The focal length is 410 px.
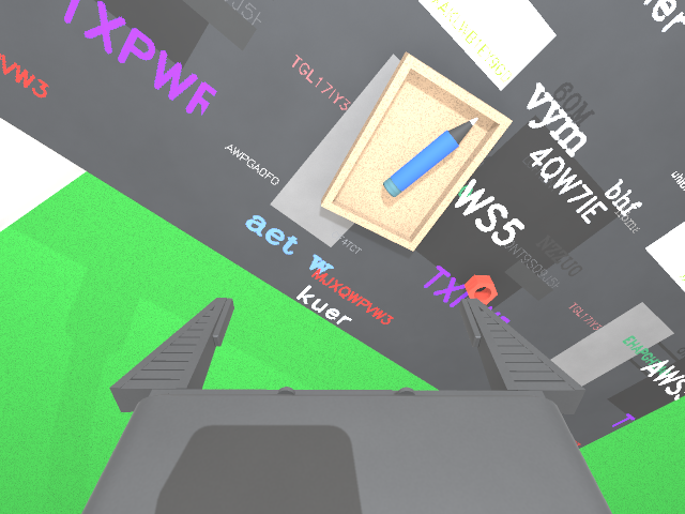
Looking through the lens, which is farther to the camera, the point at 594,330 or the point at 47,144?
the point at 594,330

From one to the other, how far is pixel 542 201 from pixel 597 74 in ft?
0.34

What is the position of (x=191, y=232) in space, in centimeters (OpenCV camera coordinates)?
(-13.9, -2.2, 37.1)

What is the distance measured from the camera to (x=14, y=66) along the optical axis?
11.60 inches

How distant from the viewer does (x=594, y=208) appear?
0.36 metres

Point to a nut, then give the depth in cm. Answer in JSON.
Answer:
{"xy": [481, 283], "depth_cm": 38.7}

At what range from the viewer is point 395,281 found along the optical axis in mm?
402

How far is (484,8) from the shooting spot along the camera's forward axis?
0.28 metres

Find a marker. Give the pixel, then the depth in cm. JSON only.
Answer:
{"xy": [427, 159], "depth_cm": 31.5}

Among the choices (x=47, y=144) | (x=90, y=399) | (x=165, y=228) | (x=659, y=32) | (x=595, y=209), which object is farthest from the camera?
(x=90, y=399)

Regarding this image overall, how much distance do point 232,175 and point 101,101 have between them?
0.11 meters

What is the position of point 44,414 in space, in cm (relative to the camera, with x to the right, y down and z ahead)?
(-115.1, 61.0, 156.5)

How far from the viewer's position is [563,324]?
43.5 centimetres

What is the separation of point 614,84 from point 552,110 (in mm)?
45

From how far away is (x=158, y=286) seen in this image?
123.0 centimetres

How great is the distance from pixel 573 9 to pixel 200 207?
31.9 centimetres

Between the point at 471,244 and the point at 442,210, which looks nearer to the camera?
the point at 442,210

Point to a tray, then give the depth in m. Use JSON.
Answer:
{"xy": [401, 137], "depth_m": 0.321}

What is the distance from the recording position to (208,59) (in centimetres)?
29.3

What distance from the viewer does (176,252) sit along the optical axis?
1163 millimetres
